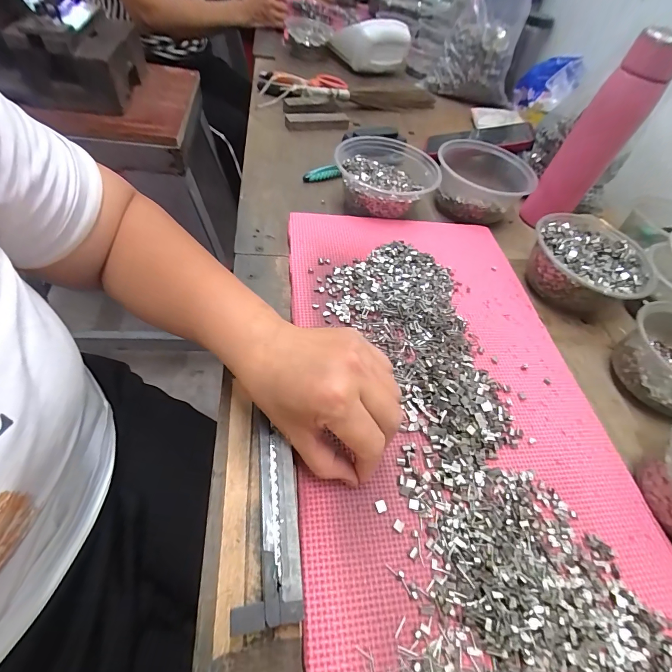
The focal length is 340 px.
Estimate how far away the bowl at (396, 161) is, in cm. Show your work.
Edge pixels: (341, 175), (441, 175)
Real span ≈ 13.3 cm
Apparent span = 441 − 341 = 100 px
Depth = focal length × real span ÷ apparent span = 340 × 13.3 ÷ 100 = 45.2 cm
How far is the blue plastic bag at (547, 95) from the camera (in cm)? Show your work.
Edge pixels: (520, 114), (582, 57)
Real span ≈ 16.6 cm
Apparent span = √((582 − 520)² + (114 − 57)²) = 84 px
Depth = focal length × real span ÷ apparent span = 340 × 16.6 ÷ 84 = 67.2 cm
